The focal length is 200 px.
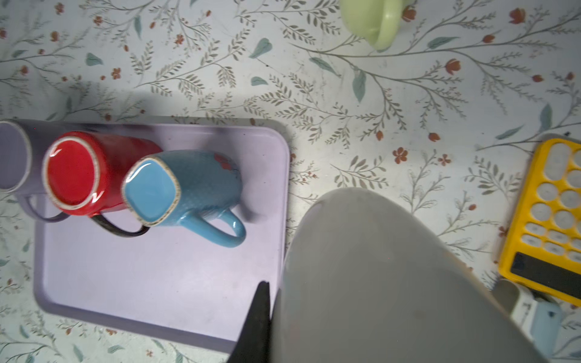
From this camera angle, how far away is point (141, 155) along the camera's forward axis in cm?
24.2

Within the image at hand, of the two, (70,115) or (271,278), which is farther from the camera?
(70,115)

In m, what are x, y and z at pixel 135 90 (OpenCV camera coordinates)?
(-0.206, -0.116, 0.290)

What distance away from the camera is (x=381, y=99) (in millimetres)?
236

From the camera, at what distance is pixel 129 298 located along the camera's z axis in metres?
0.29

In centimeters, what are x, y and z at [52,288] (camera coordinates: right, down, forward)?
(-35.3, 16.2, 31.5)

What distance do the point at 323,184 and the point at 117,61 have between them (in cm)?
33.6

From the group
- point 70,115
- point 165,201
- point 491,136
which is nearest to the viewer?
point 165,201

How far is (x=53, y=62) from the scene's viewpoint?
314 millimetres

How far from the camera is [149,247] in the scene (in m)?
0.29

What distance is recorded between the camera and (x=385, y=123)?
236 mm

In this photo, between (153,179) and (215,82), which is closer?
(153,179)

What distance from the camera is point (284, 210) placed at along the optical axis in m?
0.25

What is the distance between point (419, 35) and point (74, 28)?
18.87 inches

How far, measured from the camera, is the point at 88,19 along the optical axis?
0.30m

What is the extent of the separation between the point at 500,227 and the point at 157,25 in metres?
0.48

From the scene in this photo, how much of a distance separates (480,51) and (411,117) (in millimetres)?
93

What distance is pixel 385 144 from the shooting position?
0.24m

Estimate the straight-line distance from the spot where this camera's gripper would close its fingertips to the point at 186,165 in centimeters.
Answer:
12.9

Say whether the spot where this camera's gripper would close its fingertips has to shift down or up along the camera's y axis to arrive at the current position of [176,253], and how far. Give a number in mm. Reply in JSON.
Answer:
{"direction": "down", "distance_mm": 47}

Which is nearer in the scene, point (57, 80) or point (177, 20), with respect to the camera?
point (177, 20)

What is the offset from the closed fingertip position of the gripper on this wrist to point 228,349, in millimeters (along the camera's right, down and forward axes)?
(-66, 157, 167)

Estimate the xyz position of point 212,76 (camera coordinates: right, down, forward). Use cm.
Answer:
(-8.9, -12.5, 27.1)

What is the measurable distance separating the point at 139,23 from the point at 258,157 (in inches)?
9.93

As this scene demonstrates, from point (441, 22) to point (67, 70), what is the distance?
0.51 m

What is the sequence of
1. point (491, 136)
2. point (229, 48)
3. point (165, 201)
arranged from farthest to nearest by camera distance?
point (229, 48)
point (491, 136)
point (165, 201)

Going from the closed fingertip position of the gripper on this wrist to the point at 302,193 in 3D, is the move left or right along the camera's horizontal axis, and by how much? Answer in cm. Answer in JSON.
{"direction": "right", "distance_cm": 2.8}
